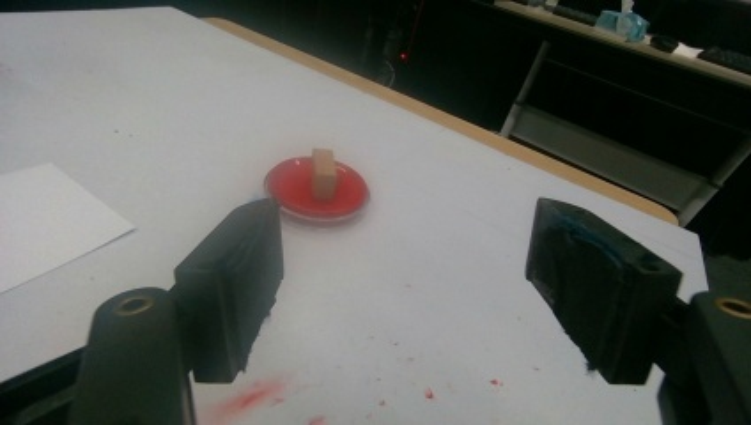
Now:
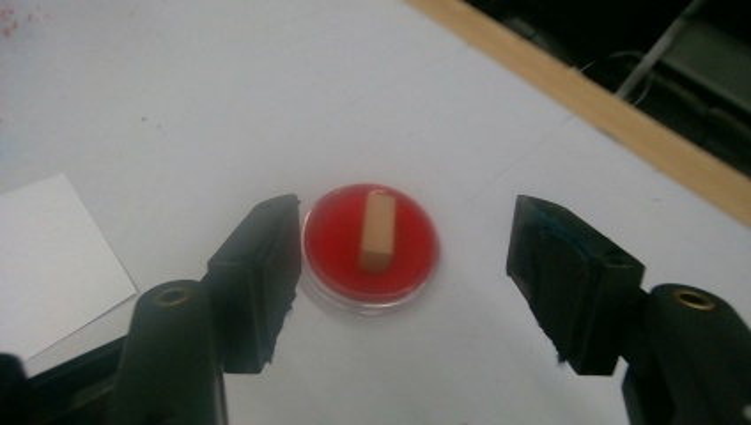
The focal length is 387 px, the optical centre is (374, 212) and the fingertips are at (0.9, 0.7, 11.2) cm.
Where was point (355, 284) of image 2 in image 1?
[311, 207]
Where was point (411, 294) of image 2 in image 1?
[353, 214]
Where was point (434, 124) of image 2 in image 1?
[351, 131]
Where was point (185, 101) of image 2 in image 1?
[149, 121]
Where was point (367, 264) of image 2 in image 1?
[319, 190]
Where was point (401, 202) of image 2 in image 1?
[336, 165]
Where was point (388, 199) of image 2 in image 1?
[329, 150]
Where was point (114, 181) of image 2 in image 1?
[98, 167]
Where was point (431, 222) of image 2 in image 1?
[361, 178]
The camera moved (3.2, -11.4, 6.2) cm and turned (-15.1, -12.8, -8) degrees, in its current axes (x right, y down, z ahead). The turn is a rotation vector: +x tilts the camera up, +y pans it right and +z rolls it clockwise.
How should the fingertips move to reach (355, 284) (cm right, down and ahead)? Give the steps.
Match in image 1: (311, 207)
Lens distortion: small
Without the rotation = (311, 207) rotated by (15.1, 12.8, 8) degrees = (406, 100)
Disparity in y = 100 - 284 = -184 px
Pixels from centre = 100 - 212 = -112 px
Depth = (focal length * move down - pixels from centre * move ahead) / disparity = (387 * (-11.4) - (-112) * 6.2) / (-184) = (-4411.8 - (-694.4)) / (-184) = -3717.4 / (-184) = 20.2 cm
Right of the camera = (x - centre x) * depth / focal length = (355 - 374) * 20.2 / 387 = -1.0 cm
Down from the camera = (y - centre y) * depth / focal length = (284 - 212) * 20.2 / 387 = 3.8 cm
From the fingertips = (right, down, depth) - fingertips = (-1.0, 3.8, 20.2) - (0.9, 0.7, 11.2) = (-1.9, 3.1, 9.0) cm
Between the fingers? no
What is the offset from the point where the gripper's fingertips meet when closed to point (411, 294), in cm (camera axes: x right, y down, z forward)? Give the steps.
Match in image 1: (353, 214)
Lens distortion: small
Without the rotation = (353, 214) rotated by (15.1, 12.8, 8) degrees = (448, 112)
Disparity in y = 112 - 294 = -182 px
Pixels from centre = 112 - 212 = -100 px
Depth = (focal length * move down - pixels from centre * move ahead) / disparity = (387 * (-11.4) - (-100) * 6.2) / (-182) = (-4411.8 - (-620)) / (-182) = -3791.8 / (-182) = 20.8 cm
Right of the camera = (x - centre x) * depth / focal length = (411 - 374) * 20.8 / 387 = 2.0 cm
Down from the camera = (y - centre y) * depth / focal length = (294 - 212) * 20.8 / 387 = 4.4 cm
From the fingertips = (right, down, depth) - fingertips = (2.0, 4.4, 20.8) - (0.9, 0.7, 11.2) = (1.1, 3.7, 9.6) cm
Between the fingers? no
